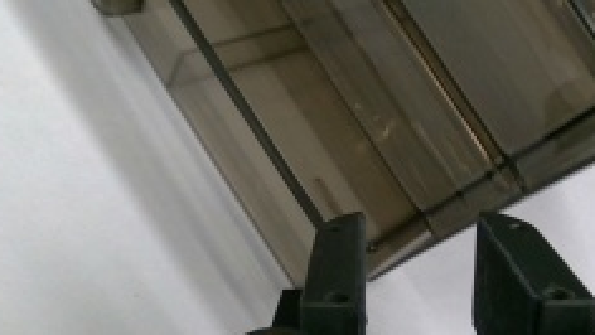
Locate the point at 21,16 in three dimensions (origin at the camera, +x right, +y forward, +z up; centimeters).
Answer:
(-7.6, 17.0, 4.2)

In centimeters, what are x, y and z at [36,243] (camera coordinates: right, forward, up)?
(-6.4, 14.4, -1.9)

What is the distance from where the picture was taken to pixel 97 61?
17.3cm

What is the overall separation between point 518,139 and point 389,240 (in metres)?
0.06

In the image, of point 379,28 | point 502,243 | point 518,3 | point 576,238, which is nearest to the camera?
point 502,243

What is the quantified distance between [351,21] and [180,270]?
81 mm

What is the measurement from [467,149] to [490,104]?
1.3cm

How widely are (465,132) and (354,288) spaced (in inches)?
2.64

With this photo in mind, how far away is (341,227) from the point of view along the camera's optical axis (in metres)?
0.10

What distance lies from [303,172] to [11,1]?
0.310 ft

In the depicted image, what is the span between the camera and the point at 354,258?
0.08 m

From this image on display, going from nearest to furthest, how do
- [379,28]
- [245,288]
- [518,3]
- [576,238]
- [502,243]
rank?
1. [502,243]
2. [518,3]
3. [379,28]
4. [245,288]
5. [576,238]

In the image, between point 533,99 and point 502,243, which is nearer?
point 502,243

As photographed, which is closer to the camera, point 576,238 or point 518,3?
point 518,3

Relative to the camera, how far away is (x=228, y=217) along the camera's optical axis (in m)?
0.17

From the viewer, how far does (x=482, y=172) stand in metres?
0.13

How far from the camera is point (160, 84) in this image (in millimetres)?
178

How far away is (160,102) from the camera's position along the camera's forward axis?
17.6cm

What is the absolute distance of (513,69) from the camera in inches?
4.49

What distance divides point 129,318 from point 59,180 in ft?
0.13

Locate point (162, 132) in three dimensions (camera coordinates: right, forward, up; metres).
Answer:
(-0.039, 0.172, 0.010)

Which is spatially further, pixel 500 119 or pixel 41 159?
pixel 41 159

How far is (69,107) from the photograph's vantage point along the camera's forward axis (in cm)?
16.3
